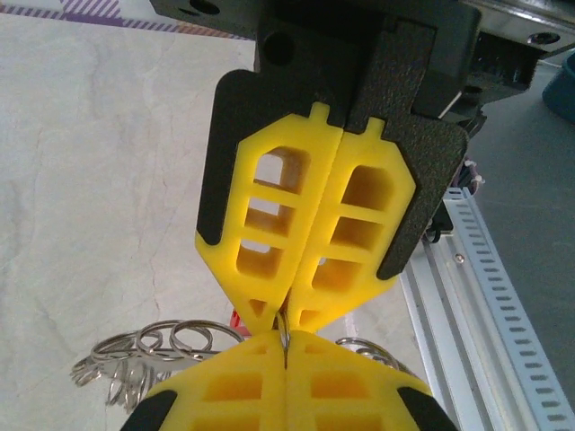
I need the actual distance from pixel (325, 270) to pixel (455, 168), not the on-screen one.
1) 0.02 metres
2) 0.04 metres
2
I need the actual distance from pixel (109, 413) to pixel (417, 376), not the on-screen one.
1) 0.36 metres
2) 0.25 metres
3) 0.74 metres
4) 0.52 metres
2
I need the actual distance from pixel (517, 188) to pixel (416, 323), not the on-screen one.
1) 0.26 metres
2) 0.14 metres
3) 0.07 metres
1
Estimate depth: pixel (417, 376).
1) 0.45 metres
2) 0.31 metres
2
If I'm looking through this camera, how far away is pixel (325, 270)?
1) 0.02 metres
2) 0.20 metres
3) 0.04 metres
4) 0.09 metres
4
From the camera's point of view, is pixel (517, 188) more than 0.2 metres away?
1) Yes
2) No
1
